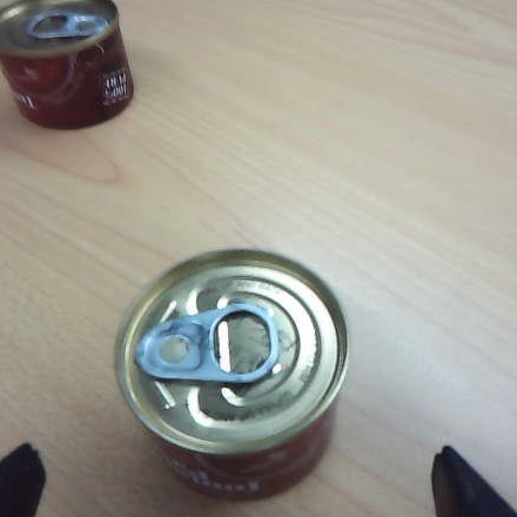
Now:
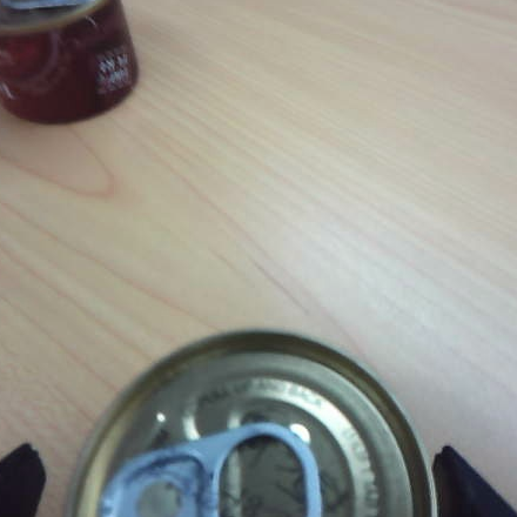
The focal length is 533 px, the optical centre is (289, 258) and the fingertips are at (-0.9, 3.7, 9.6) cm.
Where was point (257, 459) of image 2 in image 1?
[237, 325]
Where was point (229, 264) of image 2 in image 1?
[213, 231]
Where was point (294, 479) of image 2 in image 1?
[262, 335]
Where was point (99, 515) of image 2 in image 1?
[135, 357]
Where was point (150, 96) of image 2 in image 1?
[145, 108]
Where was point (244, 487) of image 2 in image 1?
[230, 340]
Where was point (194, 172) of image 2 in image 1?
[183, 165]
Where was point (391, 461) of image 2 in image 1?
[325, 324]
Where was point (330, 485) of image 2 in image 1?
[285, 337]
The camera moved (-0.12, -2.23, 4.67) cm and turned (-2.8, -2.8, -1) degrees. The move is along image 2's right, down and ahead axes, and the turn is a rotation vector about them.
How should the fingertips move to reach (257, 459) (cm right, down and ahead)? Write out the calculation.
Same point in image 1: (237, 325)
Lens distortion: small
Without the rotation = (237, 325) rotated by (2.8, 2.8, 1) degrees = (262, 298)
Parallax in y = 298 - 459 = -161 px
Pixels from centre = 298 - 258 = 40 px
Depth = (focal length * move down - pixels from centre * move ahead) / parallax = (533 * (-2.23) - 40 * 4.67) / (-161) = (-1188.59 - 186.8) / (-161) = -1375.39 / (-161) = 8.5 cm
Right of the camera = (x - centre x) * depth / focal length = (257 - 289) * 8.5 / 533 = -0.5 cm
Down from the camera = (y - centre y) * depth / focal length = (459 - 258) * 8.5 / 533 = 3.2 cm
From the fingertips = (right, down, depth) - fingertips = (-0.5, 3.2, 8.5) - (-0.9, 3.7, 9.6) = (0.4, -0.5, -1.1) cm
Is that point where the fingertips would close? yes
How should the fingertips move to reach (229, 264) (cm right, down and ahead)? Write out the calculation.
Same point in image 1: (213, 231)
Lens distortion: small
Without the rotation = (213, 231) rotated by (2.8, 2.8, 1) degrees = (240, 204)
Parallax in y = 204 - 264 = -60 px
Pixels from centre = 204 - 258 = -54 px
Depth = (focal length * move down - pixels from centre * move ahead) / parallax = (533 * (-2.23) - (-54) * 4.67) / (-60) = (-1188.59 - (-252.18)) / (-60) = -936.41 / (-60) = 15.6 cm
Right of the camera = (x - centre x) * depth / focal length = (229 - 289) * 15.6 / 533 = -1.8 cm
Down from the camera = (y - centre y) * depth / focal length = (264 - 258) * 15.6 / 533 = 0.2 cm
From the fingertips = (right, down, depth) - fingertips = (-1.8, 0.2, 15.6) - (-0.9, 3.7, 9.6) = (-0.9, -3.5, 6.0) cm
Is that point where the fingertips would close? no
